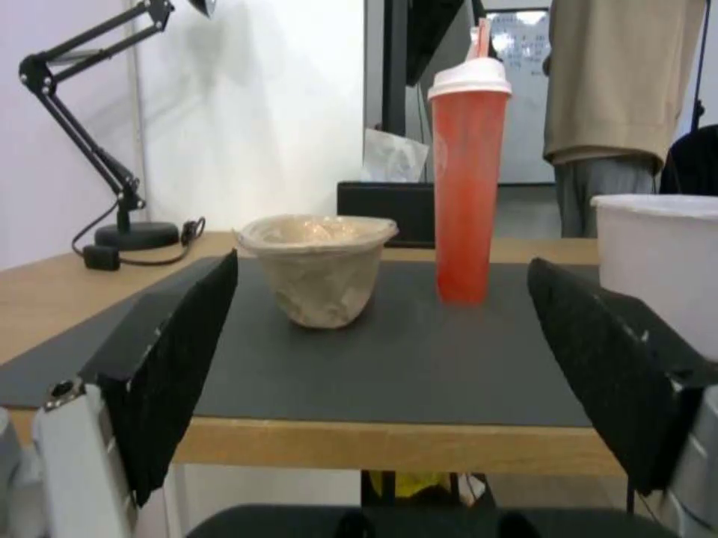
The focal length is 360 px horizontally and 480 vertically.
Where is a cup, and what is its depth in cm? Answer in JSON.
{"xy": [467, 179], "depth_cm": 37.8}
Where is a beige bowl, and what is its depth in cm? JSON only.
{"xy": [318, 269], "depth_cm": 29.8}
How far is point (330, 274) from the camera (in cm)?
30.4
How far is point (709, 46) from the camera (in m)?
2.30
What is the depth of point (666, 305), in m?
0.29
